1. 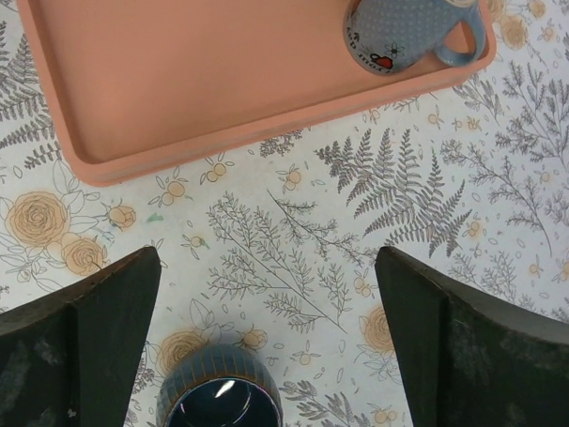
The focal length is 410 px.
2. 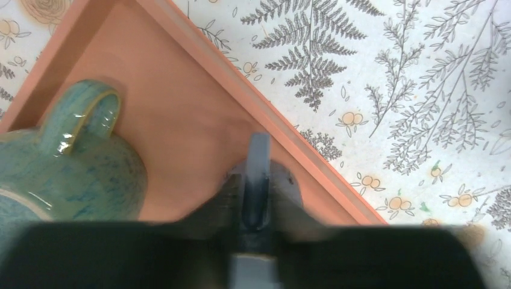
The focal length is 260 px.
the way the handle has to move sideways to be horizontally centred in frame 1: left.
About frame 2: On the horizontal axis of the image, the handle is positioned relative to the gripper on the left.
